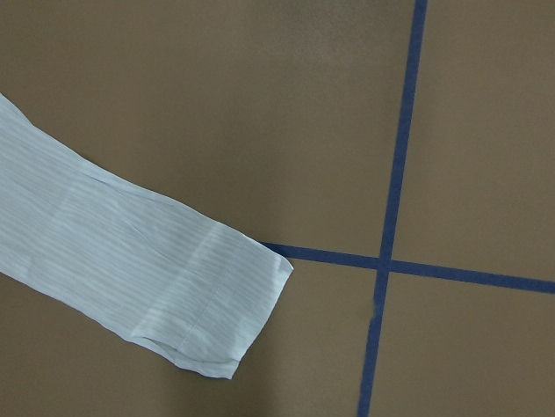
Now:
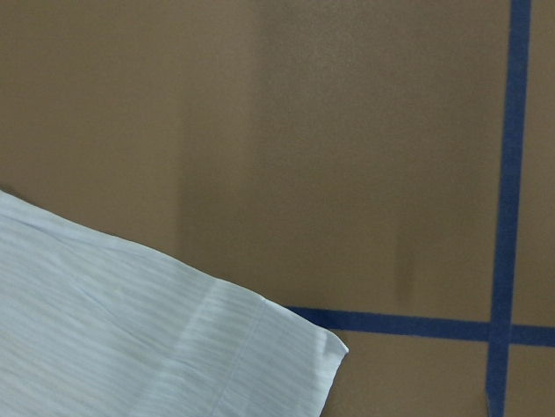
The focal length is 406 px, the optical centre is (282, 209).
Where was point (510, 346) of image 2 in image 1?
[390, 273]
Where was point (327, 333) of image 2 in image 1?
[282, 258]
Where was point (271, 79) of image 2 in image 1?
[259, 102]
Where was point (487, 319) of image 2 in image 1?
[377, 256]
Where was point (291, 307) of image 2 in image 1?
[260, 241]
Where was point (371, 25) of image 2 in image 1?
[321, 74]
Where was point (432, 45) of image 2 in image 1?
[357, 89]
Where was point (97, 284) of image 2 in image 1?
[141, 221]
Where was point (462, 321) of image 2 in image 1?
[362, 256]
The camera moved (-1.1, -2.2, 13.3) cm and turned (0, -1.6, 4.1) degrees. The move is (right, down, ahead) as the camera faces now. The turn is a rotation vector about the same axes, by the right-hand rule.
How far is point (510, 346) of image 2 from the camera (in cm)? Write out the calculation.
Match in image 1: (390, 273)
Lens distortion: small
Corrected for the turn = (390, 273) rotated by (0, 1.6, -4.1) degrees = (407, 265)
Disparity in x = 407 − 510 = -103 px
Pixels from centre = 407 − 282 = 125 px
Depth = (focal length × move right − pixels from centre × move ahead) / disparity = (406 × (-1.1) − 125 × 13.3) / (-103) = (-446.6 − 1662.5) / (-103) = -2109.1 / (-103) = 20.5 cm
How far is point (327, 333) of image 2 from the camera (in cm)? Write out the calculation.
Match in image 1: (282, 258)
Lens distortion: small
Corrected for the turn = (282, 258) rotated by (0, 1.6, -4.1) degrees = (297, 257)
Disparity in y = 257 − 333 = -76 px
Pixels from centre = 257 − 209 = 48 px
Depth = (focal length × move down − pixels from centre × move ahead) / disparity = (406 × (-2.2) − 48 × 13.3) / (-76) = (-893.2 − 638.4) / (-76) = -1531.6 / (-76) = 20.2 cm
